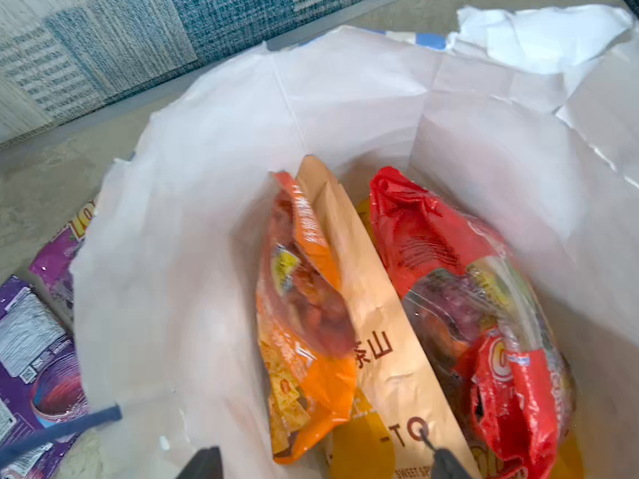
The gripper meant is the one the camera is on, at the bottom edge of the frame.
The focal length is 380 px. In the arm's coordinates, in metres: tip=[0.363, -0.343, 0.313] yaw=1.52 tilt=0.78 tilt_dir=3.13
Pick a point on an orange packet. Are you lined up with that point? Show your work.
Orange packet: at (305, 338)
Spot straight below the gripper: (326, 424)
Offset right in the picture ~ -0.010 m
Offset up in the picture ~ 0.043 m
Picture right, in the arm's axes = (cos(yaw), sin(yaw)) = (cos(1.52), sin(1.52)) = (0.051, 0.999)
Picture up, in the arm's axes = (-sin(yaw), cos(yaw)) = (-0.999, 0.051)
Move = offset right * picture right + offset up * picture up = -0.010 * (0.051, 0.999) + 0.043 * (-0.999, 0.051) = (-0.043, -0.008) m
New position = tip + move = (0.363, -0.343) + (-0.043, -0.008) = (0.320, -0.351) m
Length of the move = sqrt((-0.043)**2 + (-0.008)**2) = 0.044 m
Lined up (within 0.02 m)? 0.044 >= 0.02, so no
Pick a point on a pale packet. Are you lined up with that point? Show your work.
Pale packet: at (386, 395)
Spot straight below the gripper: (326, 424)
Offset right in the picture ~ 0.035 m
Offset up in the picture ~ 0.014 m
Picture right, in the arm's axes = (cos(yaw), sin(yaw)) = (cos(1.52), sin(1.52)) = (0.051, 0.999)
Picture up, in the arm's axes = (-sin(yaw), cos(yaw)) = (-0.999, 0.051)
Move = offset right * picture right + offset up * picture up = 0.035 * (0.051, 0.999) + 0.014 * (-0.999, 0.051) = (-0.012, 0.036) m
New position = tip + move = (0.363, -0.343) + (-0.012, 0.036) = (0.351, -0.307) m
Length of the move = sqrt((-0.012)**2 + 0.036**2) = 0.038 m
Lined up (within 0.02 m)? 0.038 >= 0.02, so no
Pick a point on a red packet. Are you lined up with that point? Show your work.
Red packet: at (475, 308)
Spot straight below the gripper: (326, 424)
Offset right in the picture ~ 0.076 m
Offset up in the picture ~ 0.054 m
Picture right, in the arm's axes = (cos(yaw), sin(yaw)) = (cos(1.52), sin(1.52)) = (0.051, 0.999)
Picture up, in the arm's axes = (-sin(yaw), cos(yaw)) = (-0.999, 0.051)
Move = offset right * picture right + offset up * picture up = 0.076 * (0.051, 0.999) + 0.054 * (-0.999, 0.051) = (-0.050, 0.079) m
New position = tip + move = (0.363, -0.343) + (-0.050, 0.079) = (0.313, -0.264) m
Length of the move = sqrt((-0.050)**2 + 0.079**2) = 0.093 m
Lined up (within 0.02 m)? 0.093 >= 0.02, so no
